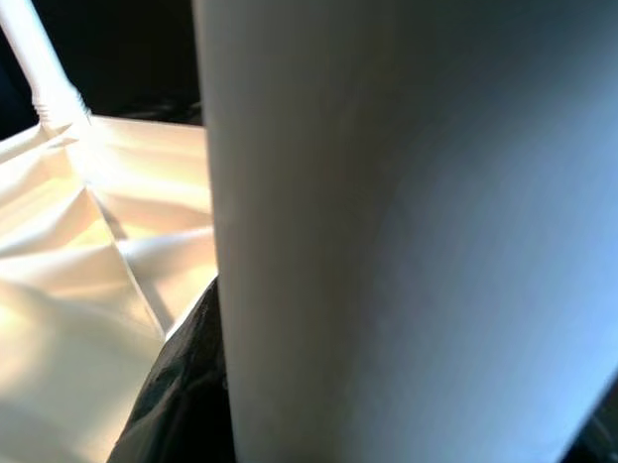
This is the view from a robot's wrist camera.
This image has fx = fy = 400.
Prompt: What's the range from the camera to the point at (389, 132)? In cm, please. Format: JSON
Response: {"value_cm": 4.7}

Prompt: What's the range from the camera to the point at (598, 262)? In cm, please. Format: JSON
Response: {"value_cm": 5.4}

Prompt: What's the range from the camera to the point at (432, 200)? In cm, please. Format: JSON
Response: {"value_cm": 5.0}

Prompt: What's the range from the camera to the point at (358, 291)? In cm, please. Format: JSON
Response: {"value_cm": 5.4}

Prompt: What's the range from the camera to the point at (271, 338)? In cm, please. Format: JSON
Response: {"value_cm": 6.0}

